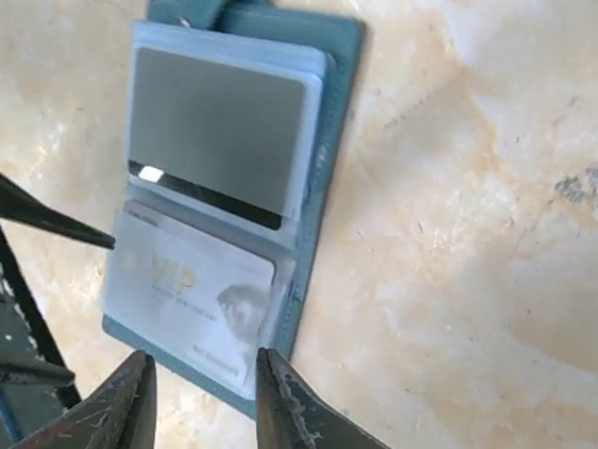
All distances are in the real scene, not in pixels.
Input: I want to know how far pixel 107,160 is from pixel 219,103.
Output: about 88 millimetres
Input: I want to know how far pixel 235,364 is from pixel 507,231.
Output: about 114 millimetres
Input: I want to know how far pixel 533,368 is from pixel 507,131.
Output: about 72 millimetres
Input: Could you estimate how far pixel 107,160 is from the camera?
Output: about 298 millimetres
